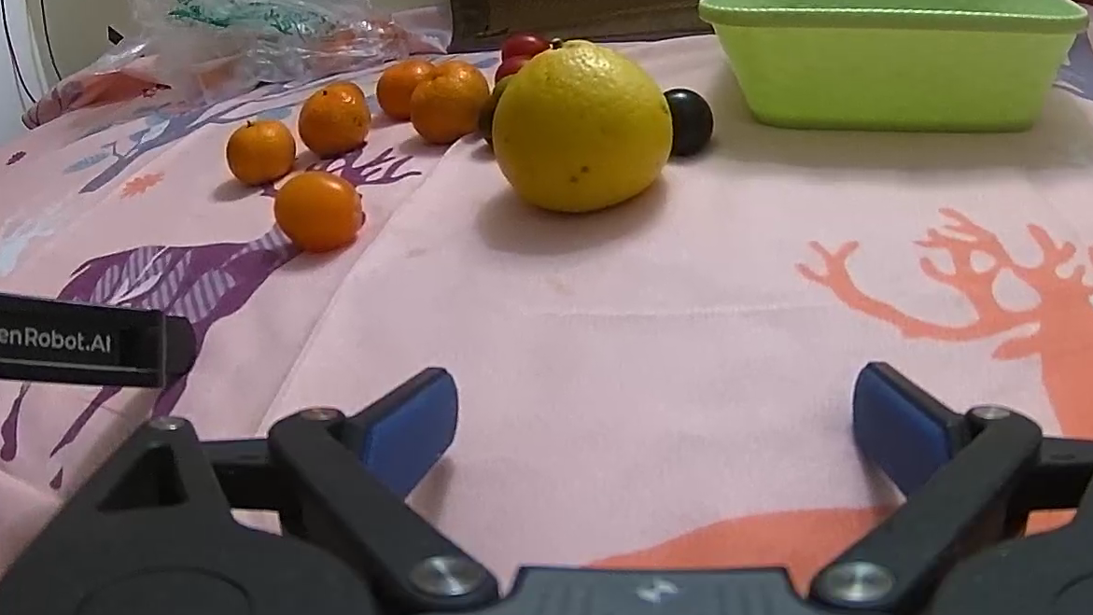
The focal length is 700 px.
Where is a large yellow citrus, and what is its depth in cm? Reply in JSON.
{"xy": [581, 125], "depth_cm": 22.5}
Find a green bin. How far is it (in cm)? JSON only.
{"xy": [892, 62], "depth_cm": 26.2}
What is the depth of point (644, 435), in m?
0.153
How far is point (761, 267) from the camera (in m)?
0.205
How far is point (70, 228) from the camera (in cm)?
29.8
